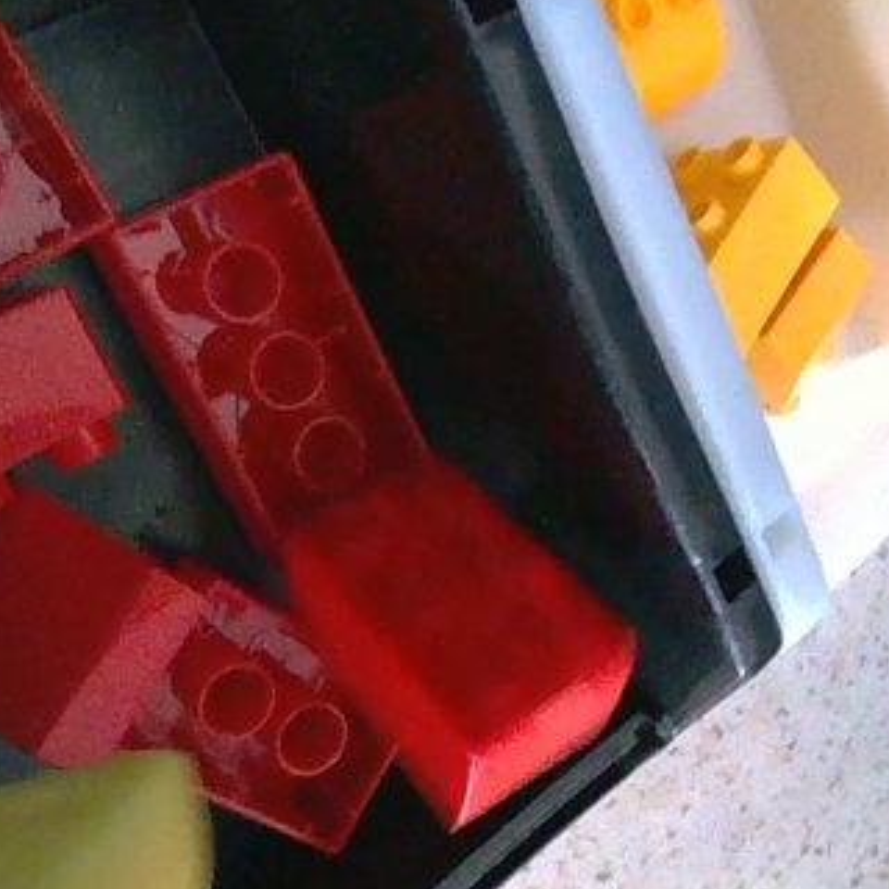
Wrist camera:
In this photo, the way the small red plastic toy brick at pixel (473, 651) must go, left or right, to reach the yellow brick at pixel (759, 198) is right.
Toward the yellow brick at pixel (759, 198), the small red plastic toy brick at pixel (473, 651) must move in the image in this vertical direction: up.
